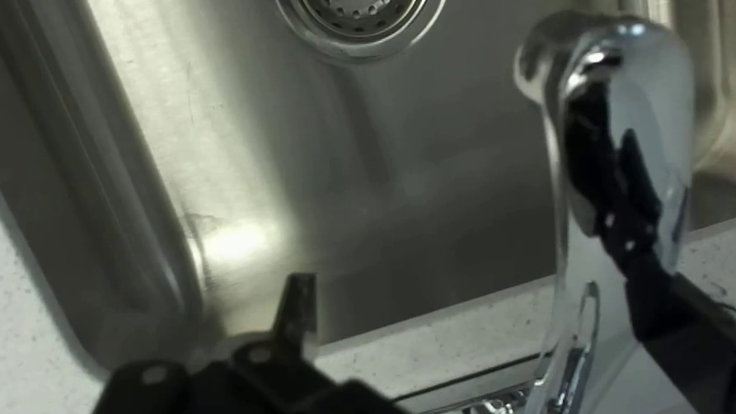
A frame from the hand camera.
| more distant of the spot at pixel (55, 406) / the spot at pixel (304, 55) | spot at pixel (304, 55) |
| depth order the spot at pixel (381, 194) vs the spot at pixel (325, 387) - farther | spot at pixel (381, 194) |
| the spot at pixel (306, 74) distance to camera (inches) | 16 |
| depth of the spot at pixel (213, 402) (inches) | 4 |
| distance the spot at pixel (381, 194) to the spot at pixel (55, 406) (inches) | 9 |
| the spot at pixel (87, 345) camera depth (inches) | 11 |
